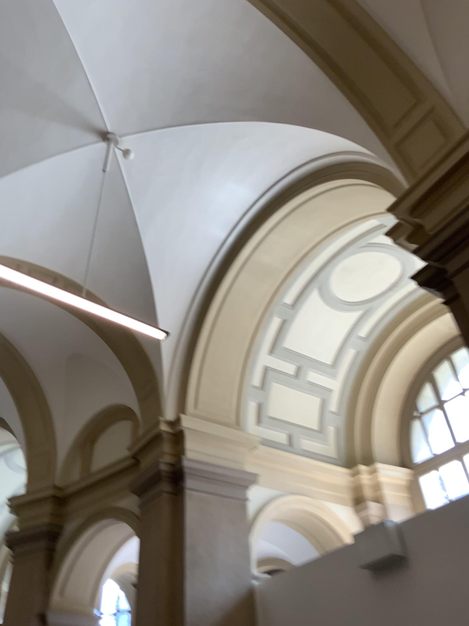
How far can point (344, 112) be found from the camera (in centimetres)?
440

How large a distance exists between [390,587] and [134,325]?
290 cm

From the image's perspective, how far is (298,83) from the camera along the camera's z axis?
15.0 feet

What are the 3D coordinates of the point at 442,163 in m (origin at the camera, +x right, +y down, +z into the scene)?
(1.41, -1.01, 3.55)

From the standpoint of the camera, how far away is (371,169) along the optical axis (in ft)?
14.7

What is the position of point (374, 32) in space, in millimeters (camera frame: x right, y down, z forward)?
(1090, -2202, 4086)

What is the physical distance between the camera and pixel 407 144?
398 cm

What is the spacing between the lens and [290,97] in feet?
15.4

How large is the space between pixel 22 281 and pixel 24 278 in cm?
4

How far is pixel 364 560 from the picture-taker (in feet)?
14.1

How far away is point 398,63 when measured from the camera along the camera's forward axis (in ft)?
13.2

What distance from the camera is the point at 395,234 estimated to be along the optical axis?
3.86 metres

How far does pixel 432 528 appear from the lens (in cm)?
401

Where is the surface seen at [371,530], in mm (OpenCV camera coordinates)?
(1160, 1868, 4426)
